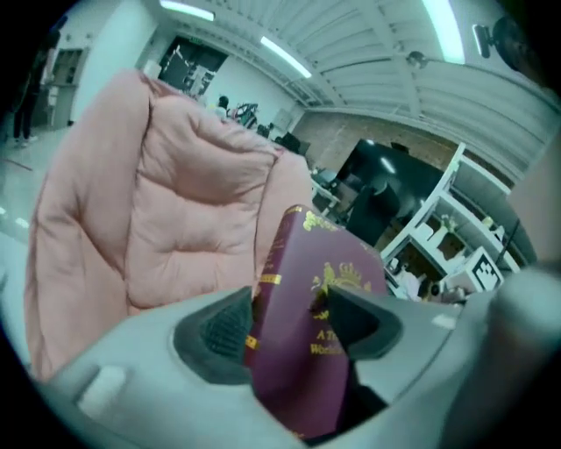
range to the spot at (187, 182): 25.6 cm
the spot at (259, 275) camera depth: 39.7 cm
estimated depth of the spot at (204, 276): 29.9 cm
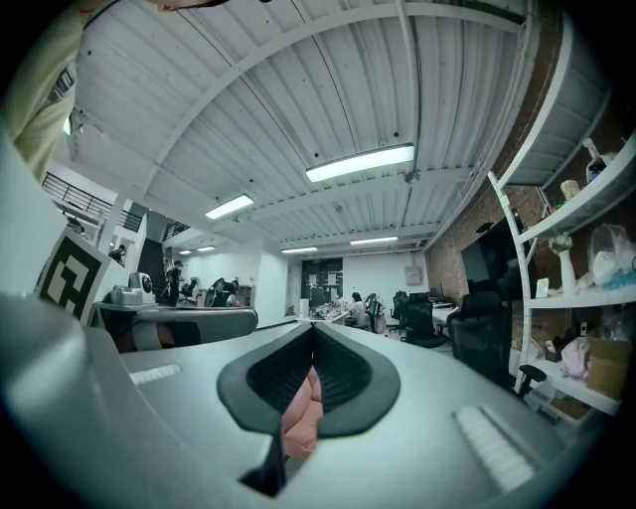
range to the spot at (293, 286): 515.0 cm
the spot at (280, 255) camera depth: 515.4 cm
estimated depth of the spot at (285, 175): 217.9 cm
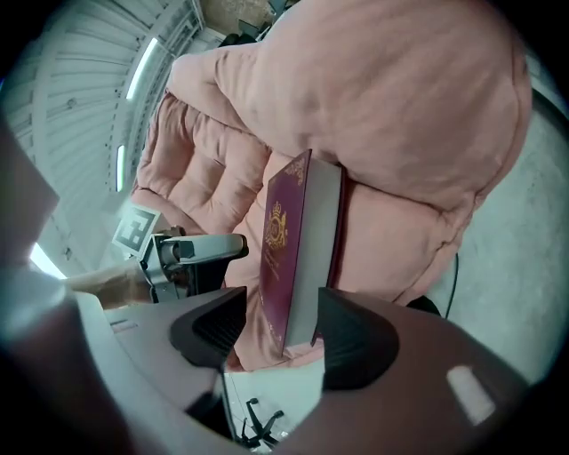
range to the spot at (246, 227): 36.1 cm
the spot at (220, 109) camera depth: 25.7 cm
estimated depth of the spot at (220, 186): 39.6 cm
